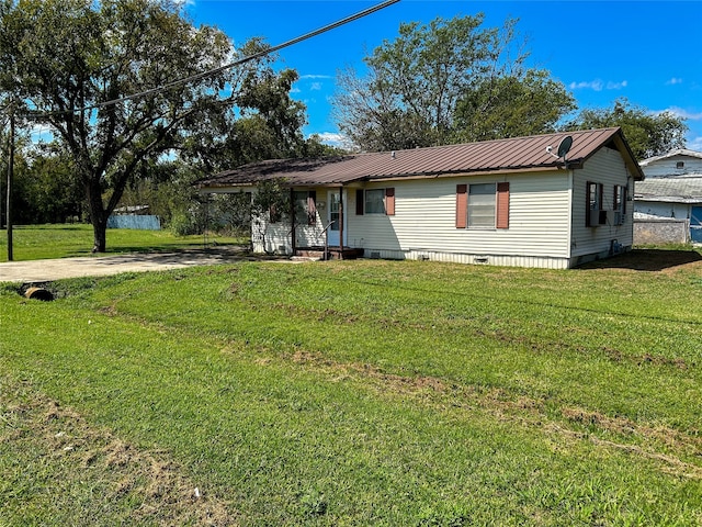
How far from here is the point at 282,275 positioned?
10469 millimetres

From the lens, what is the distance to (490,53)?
101ft

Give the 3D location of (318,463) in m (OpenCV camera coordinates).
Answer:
(-0.20, 1.21, 3.01)

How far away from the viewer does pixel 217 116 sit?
61.2 ft

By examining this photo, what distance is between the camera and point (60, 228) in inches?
1433

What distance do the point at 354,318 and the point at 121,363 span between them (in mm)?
3207

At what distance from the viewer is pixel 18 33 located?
15625 millimetres

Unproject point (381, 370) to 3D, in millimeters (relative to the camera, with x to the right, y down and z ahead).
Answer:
(306, 1084, 5051)

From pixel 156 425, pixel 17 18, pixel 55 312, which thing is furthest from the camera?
pixel 17 18

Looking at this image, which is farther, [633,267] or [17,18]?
[17,18]

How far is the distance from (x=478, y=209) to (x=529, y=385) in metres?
9.32

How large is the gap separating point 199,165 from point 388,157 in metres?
8.77

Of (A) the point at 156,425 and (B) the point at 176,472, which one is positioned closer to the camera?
(B) the point at 176,472

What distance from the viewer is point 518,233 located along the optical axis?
1266 cm

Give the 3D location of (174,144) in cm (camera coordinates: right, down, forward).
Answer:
(-701, -474, 1984)

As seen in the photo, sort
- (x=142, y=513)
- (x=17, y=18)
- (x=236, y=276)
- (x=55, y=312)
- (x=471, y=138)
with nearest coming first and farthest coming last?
(x=142, y=513) < (x=55, y=312) < (x=236, y=276) < (x=17, y=18) < (x=471, y=138)

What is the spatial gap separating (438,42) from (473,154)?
64.5 ft

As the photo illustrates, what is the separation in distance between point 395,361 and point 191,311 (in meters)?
4.13

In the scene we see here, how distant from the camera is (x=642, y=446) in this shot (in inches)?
133

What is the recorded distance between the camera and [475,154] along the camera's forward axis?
14344mm

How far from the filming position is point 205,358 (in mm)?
5402

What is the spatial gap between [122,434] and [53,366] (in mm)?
2111
